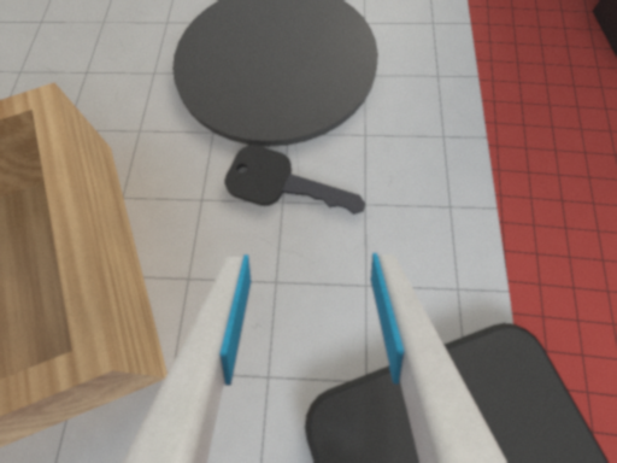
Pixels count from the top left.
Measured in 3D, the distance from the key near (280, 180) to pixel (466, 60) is 0.10 m.
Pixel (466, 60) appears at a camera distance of 0.17 m.
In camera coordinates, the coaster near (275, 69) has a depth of 0.16 m.
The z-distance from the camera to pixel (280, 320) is 0.13 m.
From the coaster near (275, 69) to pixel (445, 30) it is 0.08 m.
